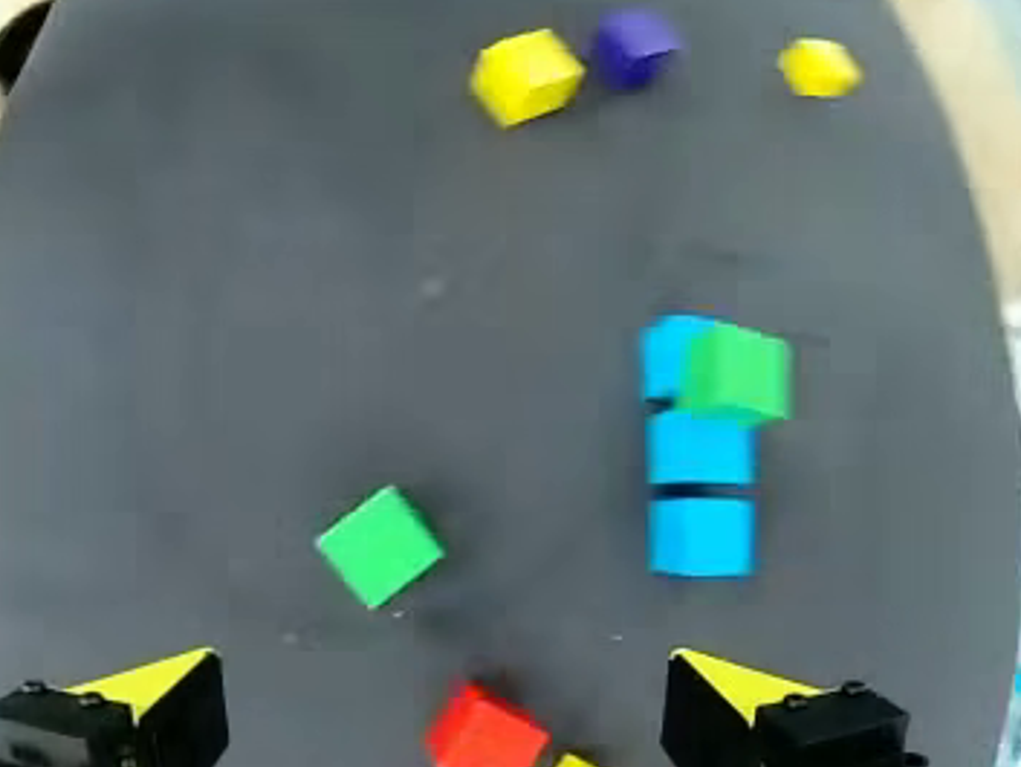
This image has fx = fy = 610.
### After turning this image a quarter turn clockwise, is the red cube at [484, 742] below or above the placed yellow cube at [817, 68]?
above

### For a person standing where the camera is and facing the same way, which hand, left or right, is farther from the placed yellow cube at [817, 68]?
left

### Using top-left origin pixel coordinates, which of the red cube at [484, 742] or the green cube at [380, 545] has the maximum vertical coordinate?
the red cube

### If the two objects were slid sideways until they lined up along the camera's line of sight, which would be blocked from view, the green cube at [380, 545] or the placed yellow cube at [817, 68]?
the placed yellow cube

